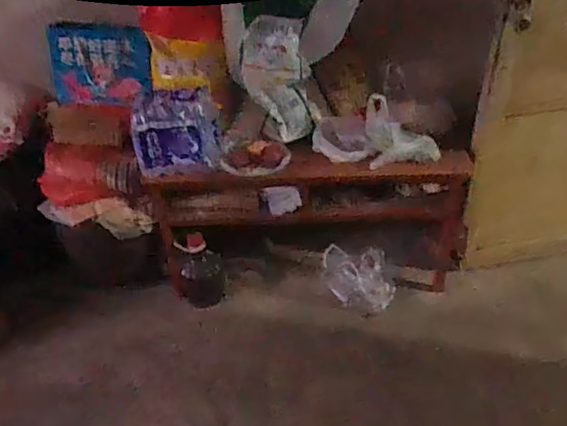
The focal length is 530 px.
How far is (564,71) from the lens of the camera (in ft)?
5.076

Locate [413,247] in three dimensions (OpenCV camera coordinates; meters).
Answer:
(0.444, 0.117, 1.834)

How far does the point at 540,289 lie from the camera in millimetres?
1814

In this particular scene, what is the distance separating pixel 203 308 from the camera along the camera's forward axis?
73.30 inches

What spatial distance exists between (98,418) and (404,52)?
1.416 m

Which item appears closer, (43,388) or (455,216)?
(43,388)

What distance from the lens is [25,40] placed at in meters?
1.712

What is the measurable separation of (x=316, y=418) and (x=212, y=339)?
0.496 m

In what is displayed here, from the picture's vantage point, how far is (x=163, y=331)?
1.776 metres

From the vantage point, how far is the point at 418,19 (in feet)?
5.138

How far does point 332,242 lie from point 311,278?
0.147 meters

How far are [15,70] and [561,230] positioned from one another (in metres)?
1.902

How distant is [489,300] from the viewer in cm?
181.5

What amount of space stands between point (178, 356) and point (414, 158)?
0.969 m

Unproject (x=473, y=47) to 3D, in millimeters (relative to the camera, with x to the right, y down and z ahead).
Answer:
(551, -479, 1555)

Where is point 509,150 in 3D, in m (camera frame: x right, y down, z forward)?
(0.716, -0.197, 1.697)

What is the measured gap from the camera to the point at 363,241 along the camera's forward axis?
1.848 meters

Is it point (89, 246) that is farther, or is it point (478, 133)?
point (89, 246)

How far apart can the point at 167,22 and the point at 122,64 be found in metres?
0.245

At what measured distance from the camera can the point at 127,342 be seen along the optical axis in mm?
1725

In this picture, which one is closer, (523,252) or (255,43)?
(255,43)
